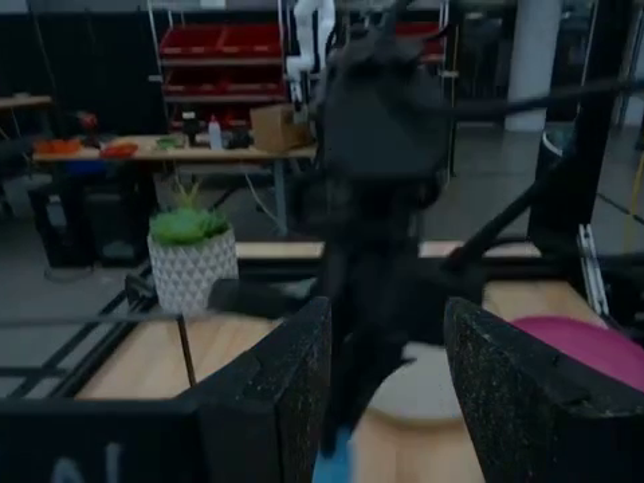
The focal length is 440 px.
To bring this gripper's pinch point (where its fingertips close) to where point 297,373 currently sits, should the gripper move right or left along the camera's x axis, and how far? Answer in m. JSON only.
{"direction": "left", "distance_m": 0.023}

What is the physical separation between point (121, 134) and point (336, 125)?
3.717 m

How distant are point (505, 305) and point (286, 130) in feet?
7.021

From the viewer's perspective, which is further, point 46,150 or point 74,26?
point 74,26

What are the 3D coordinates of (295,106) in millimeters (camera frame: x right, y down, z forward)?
(-154, -822, 2676)

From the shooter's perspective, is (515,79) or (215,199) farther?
(515,79)

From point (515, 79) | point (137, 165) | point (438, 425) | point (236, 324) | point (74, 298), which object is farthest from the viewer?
point (515, 79)

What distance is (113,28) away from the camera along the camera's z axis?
367.5cm

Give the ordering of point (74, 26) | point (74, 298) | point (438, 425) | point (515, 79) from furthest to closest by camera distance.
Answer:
point (515, 79) > point (74, 26) > point (74, 298) > point (438, 425)

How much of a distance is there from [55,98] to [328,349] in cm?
437.0

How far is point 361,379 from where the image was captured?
263 mm

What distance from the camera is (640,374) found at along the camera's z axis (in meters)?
0.491

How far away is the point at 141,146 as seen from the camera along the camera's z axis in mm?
2903

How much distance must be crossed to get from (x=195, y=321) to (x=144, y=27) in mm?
3785

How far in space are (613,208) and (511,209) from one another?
3.378m

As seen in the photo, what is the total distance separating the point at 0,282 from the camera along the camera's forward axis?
269.2 cm

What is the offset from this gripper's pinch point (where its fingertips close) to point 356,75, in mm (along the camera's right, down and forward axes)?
(-2, -100, 100)

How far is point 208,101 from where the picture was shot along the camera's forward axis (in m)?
3.787

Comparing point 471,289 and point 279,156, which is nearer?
point 471,289

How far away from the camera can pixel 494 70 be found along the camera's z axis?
465.6 centimetres

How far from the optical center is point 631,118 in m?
4.584

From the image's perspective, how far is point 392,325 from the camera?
0.808ft

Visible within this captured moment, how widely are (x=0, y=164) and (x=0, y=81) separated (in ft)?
3.086

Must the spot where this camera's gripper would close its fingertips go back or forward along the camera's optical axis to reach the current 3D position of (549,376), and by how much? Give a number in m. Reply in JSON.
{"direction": "back", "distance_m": 0.044}

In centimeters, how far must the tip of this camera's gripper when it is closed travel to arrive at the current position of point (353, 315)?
14.4

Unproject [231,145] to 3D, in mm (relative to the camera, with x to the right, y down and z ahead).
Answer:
(-586, -626, 2900)

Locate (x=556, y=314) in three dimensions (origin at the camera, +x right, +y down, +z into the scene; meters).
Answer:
(0.373, 0.117, 0.661)
